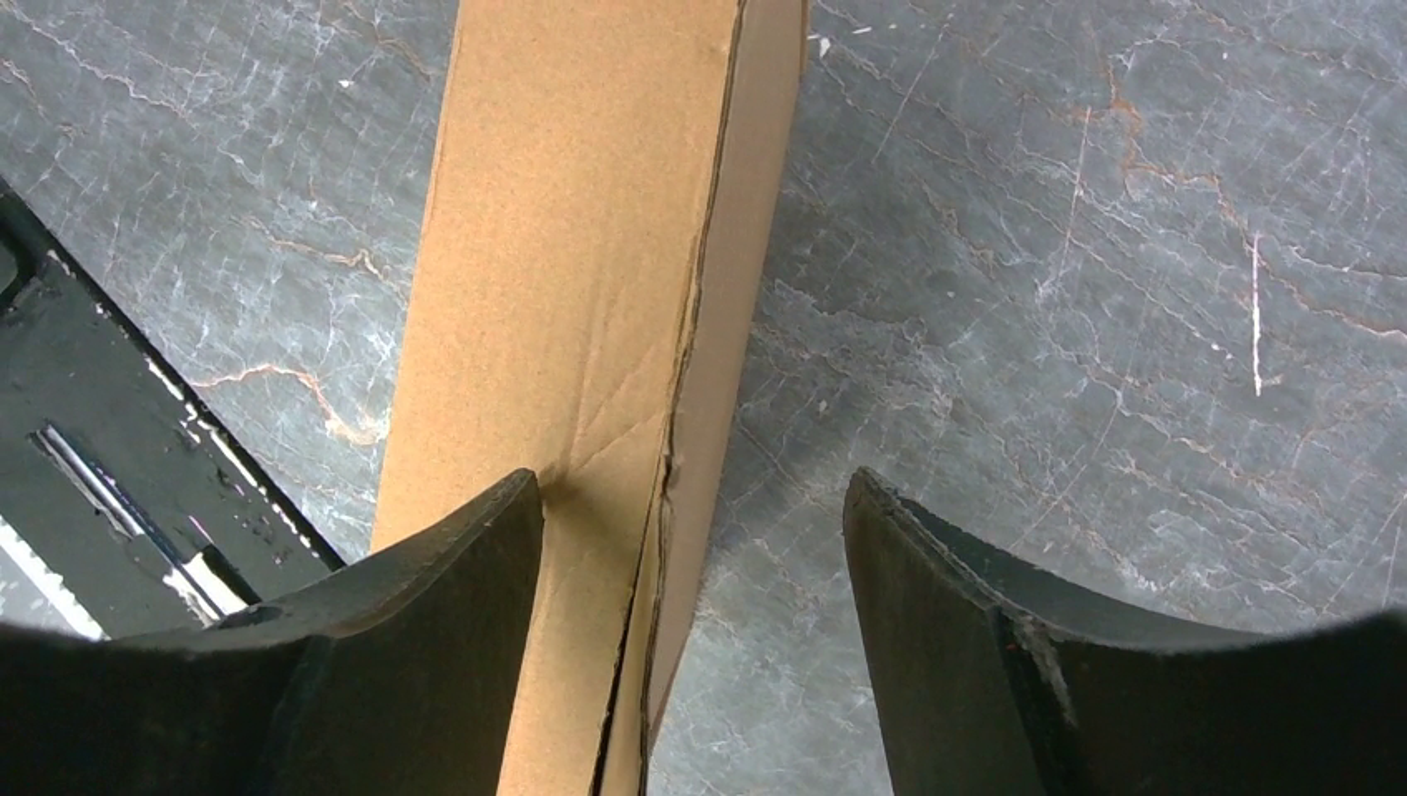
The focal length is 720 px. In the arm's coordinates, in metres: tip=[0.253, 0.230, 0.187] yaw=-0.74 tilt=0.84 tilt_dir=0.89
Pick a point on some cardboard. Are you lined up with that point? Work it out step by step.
Cardboard: pixel (618, 111)
Going straight down, the gripper lands at: (692, 480)
Gap right in the picture ≈ -0.014 m
Gap up in the picture ≈ 0.075 m
Picture right, in the arm's axes = (cos(yaw), sin(yaw)) = (cos(-0.74), sin(-0.74)) = (0.738, -0.674)
Picture up, in the arm's axes = (-sin(yaw), cos(yaw)) = (0.674, 0.738)
Move = gap right × picture right + gap up × picture up = -0.014 × (0.738, -0.674) + 0.075 × (0.674, 0.738) = (0.040, 0.065) m
Target = tip + move = (0.253, 0.230) + (0.040, 0.065) = (0.293, 0.295) m
Length of the move = √(0.040² + 0.065²) = 0.076 m
Lined up (within 0.02 m)? 0.076 ≥ 0.02, so no
